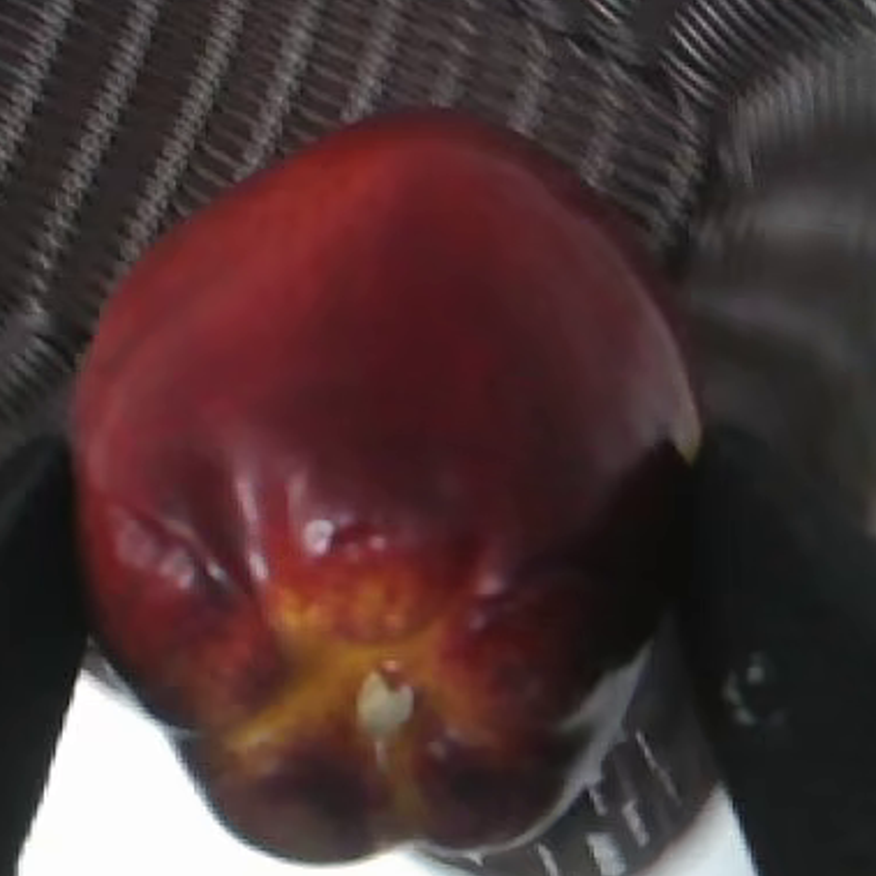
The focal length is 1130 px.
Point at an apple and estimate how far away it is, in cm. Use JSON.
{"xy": [387, 421], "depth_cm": 9.5}
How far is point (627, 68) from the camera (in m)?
0.281
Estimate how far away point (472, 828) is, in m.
0.101
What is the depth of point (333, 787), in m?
0.099
